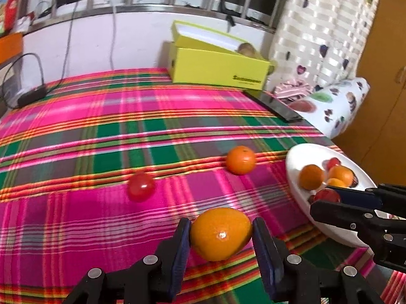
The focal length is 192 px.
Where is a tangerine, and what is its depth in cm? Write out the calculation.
Pixel: (240, 160)
Opposite edges: (225, 160), (256, 160)
Size in the image = 256 - 225 = 31 px
Physical size ≈ 3.8 cm
Depth = focal length · physical size / size in the image = 192 · 3.8 / 31 = 23.5 cm
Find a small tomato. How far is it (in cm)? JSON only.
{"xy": [141, 186], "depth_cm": 17.0}
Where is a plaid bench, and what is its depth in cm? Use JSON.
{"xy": [66, 210], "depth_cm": 14.6}
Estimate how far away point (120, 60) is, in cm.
49.8
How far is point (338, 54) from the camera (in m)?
0.66
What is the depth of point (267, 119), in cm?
38.5
